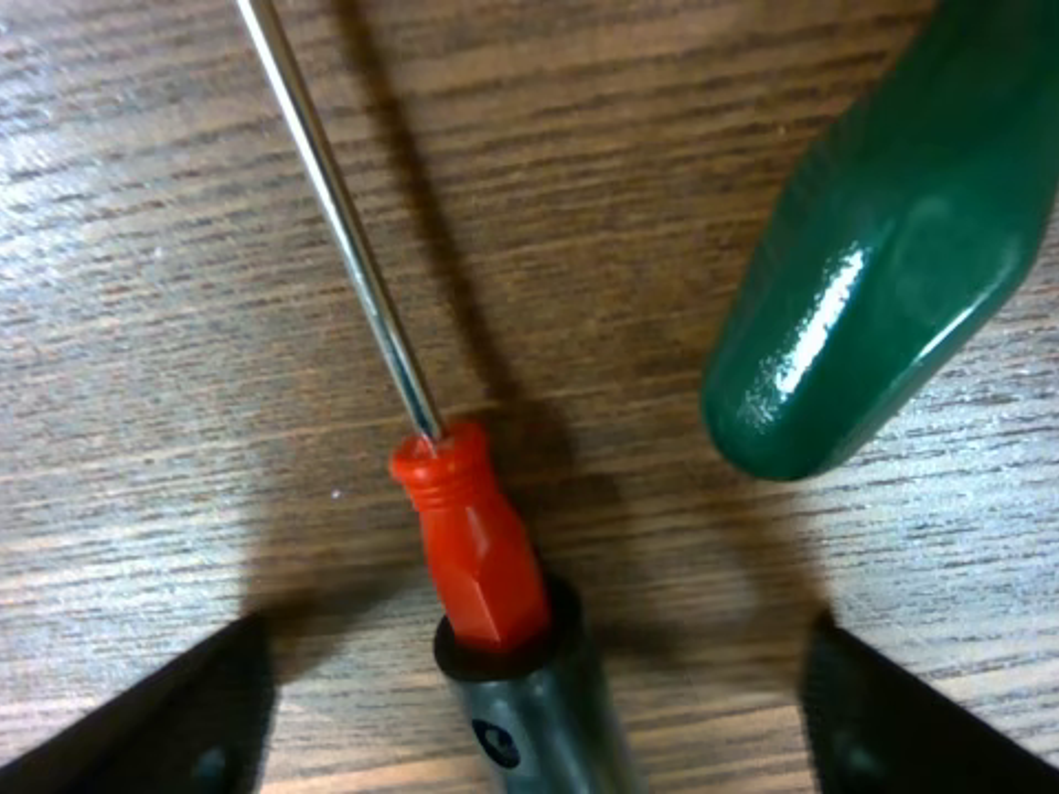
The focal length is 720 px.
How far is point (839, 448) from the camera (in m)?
0.065
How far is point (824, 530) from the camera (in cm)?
8.8
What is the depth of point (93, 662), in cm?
9.7
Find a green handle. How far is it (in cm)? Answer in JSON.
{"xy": [903, 234], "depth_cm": 5.5}
